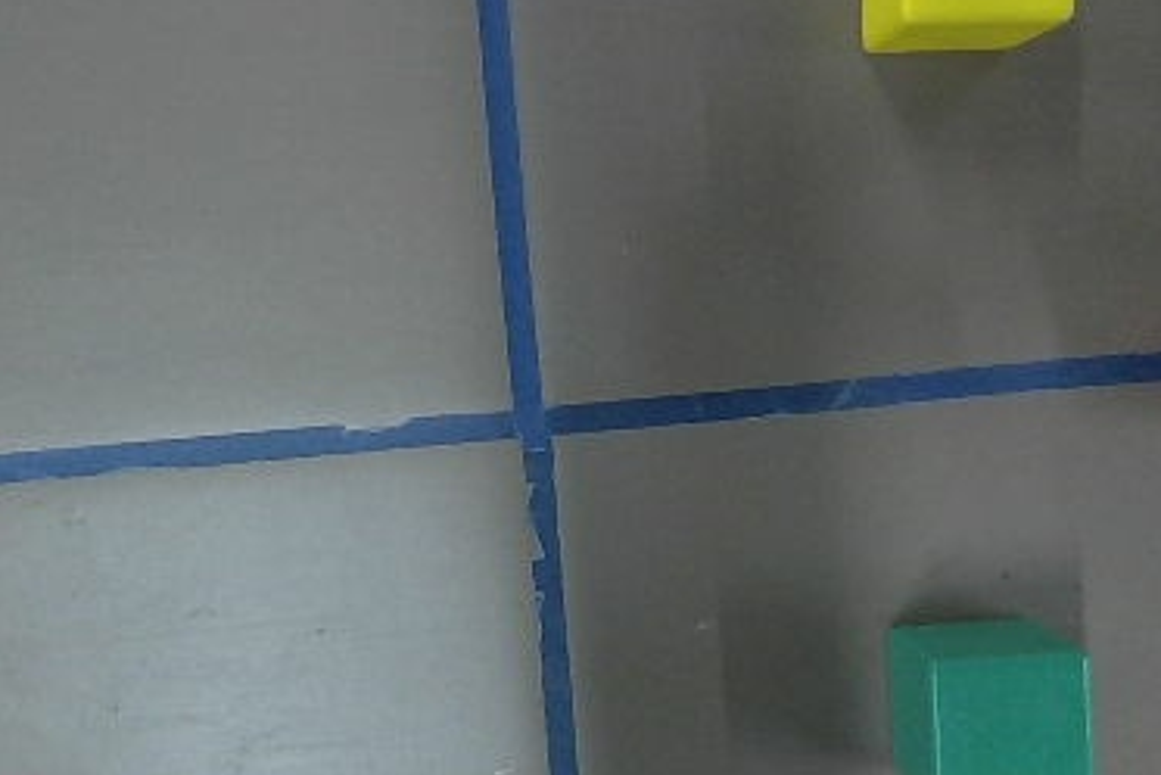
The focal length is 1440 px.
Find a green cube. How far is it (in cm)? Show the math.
Pixel: (994, 726)
Edge pixels: (894, 715), (1090, 715)
Apparent span = 1090 - 894 = 196 px
Real span ≈ 6.0 cm
Distance = focal length * real span / apparent span = 1440 * 6.0 / 196 = 44.1 cm
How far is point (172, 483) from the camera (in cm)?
48.9
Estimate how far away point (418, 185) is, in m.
0.475
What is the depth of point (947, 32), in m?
0.439
